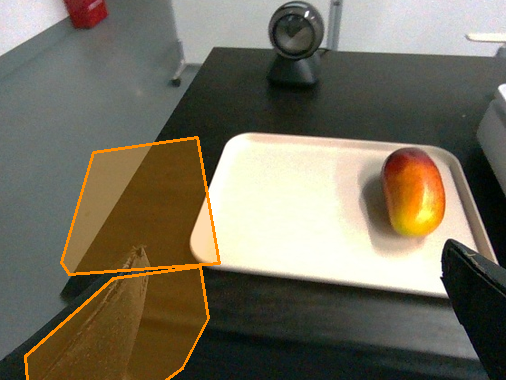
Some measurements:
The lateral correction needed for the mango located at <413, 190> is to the right.
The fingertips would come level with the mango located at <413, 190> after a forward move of 8.9 inches.
